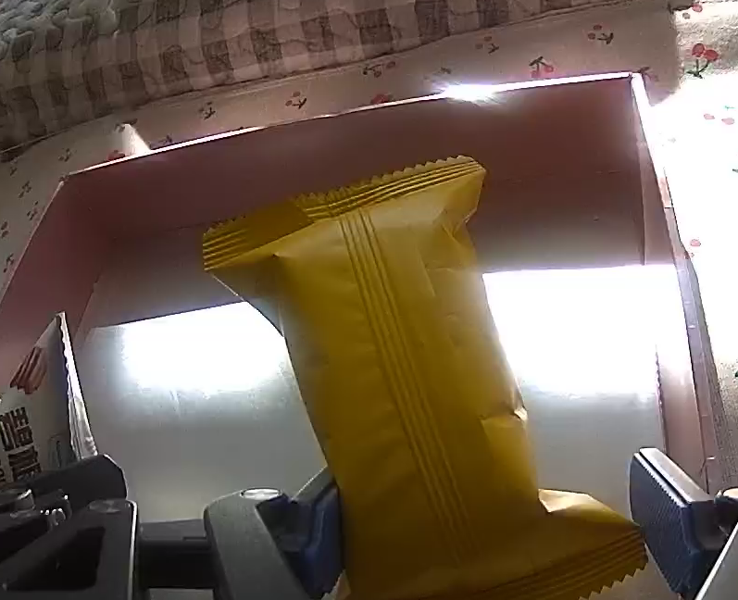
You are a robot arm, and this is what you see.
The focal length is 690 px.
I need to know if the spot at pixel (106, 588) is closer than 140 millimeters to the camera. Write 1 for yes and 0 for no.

1

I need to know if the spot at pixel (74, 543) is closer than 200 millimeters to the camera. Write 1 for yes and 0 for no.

1

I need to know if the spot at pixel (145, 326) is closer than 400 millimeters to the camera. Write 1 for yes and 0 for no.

1

